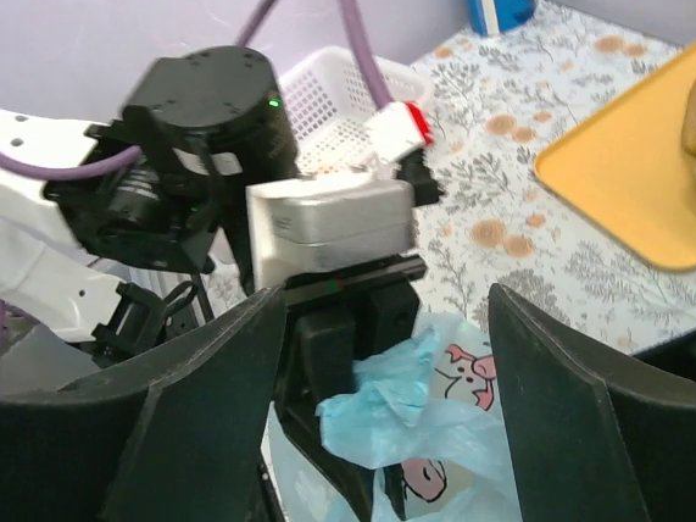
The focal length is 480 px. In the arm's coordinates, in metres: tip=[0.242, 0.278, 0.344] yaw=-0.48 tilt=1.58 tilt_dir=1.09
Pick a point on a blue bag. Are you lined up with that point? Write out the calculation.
Blue bag: at (383, 425)
Where the gripper would land if it went straight down: (523, 505)
Offset right in the picture ≈ -0.026 m
Offset up in the picture ≈ -0.016 m (measured parallel to the ground, though from here the point appears above the landing spot)
Picture right, in the arm's axes = (cos(yaw), sin(yaw)) = (cos(-0.48), sin(-0.48)) = (0.887, -0.462)
Picture up, in the arm's axes = (-sin(yaw), cos(yaw)) = (0.462, 0.887)
Move = offset right * picture right + offset up * picture up = -0.026 * (0.887, -0.462) + (-0.016) * (0.462, 0.887) = (-0.030, -0.002) m
Target = tip + move = (0.242, 0.278) + (-0.030, -0.002) = (0.212, 0.276) m
Length of the move = sqrt((-0.030)^2 + (-0.002)^2) = 0.030 m
Lined up (within 0.02 m)? 0.030 >= 0.02, so no
